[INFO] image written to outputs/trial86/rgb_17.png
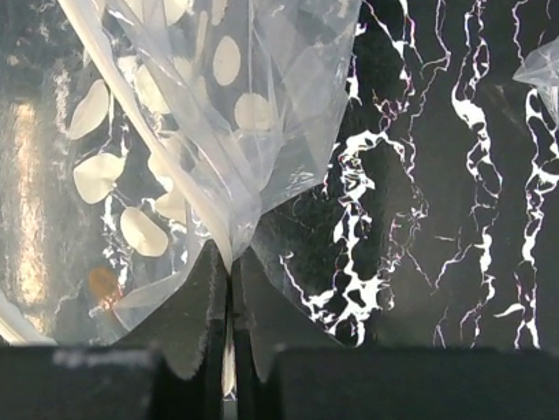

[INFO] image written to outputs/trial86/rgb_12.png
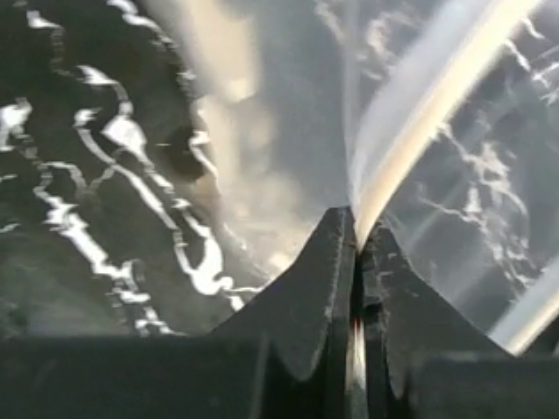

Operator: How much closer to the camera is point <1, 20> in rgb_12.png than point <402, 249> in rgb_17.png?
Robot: 10.2 cm
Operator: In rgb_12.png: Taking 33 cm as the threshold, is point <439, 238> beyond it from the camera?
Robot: Yes
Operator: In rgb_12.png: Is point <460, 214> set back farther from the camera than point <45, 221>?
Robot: Yes
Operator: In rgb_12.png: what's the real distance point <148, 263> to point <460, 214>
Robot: Approx. 20.0 cm
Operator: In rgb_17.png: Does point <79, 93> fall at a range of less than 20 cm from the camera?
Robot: No
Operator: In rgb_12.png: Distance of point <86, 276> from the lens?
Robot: Approx. 31.1 cm
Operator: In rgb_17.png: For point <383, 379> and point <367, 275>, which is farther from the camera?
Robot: Point <367, 275>
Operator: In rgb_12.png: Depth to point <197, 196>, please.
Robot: Approx. 34.2 cm
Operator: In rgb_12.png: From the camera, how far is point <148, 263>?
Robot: Approx. 32.5 cm
